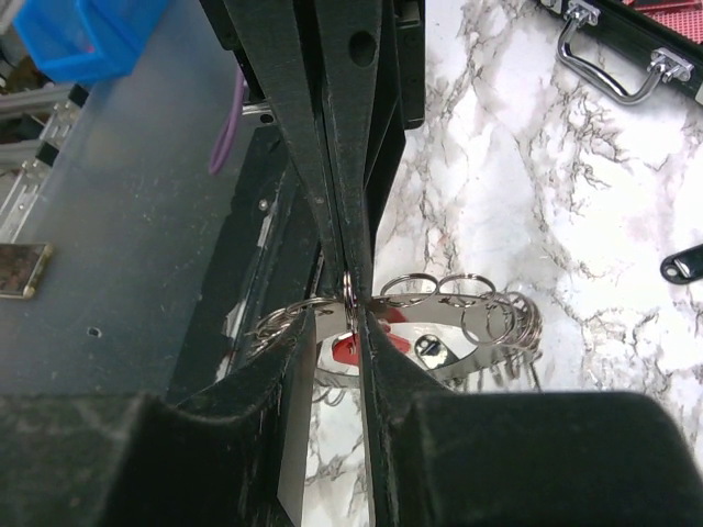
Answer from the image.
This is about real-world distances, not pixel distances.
Distance between the spot at pixel [76, 380] and the spot at pixel [20, 318] please
Approximately 6.2 in.
Distance between the spot at pixel [598, 355] and the spot at pixel [514, 158] please
Approximately 7.1 in.
Distance between the spot at pixel [266, 194] and the spot at pixel [174, 88] please
Approximately 11.4 in.
